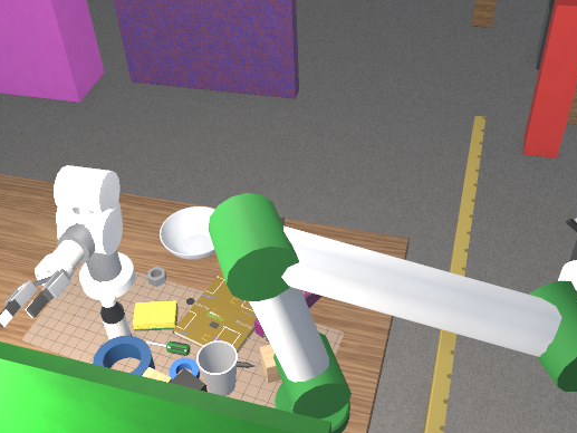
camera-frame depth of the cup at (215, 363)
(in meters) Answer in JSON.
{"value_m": 1.38}

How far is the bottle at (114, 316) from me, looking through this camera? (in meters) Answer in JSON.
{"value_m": 1.39}

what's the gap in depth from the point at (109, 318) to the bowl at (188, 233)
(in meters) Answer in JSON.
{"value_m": 0.30}

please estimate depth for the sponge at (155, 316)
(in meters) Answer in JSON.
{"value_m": 1.48}

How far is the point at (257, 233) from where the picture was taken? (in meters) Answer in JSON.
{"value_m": 0.95}

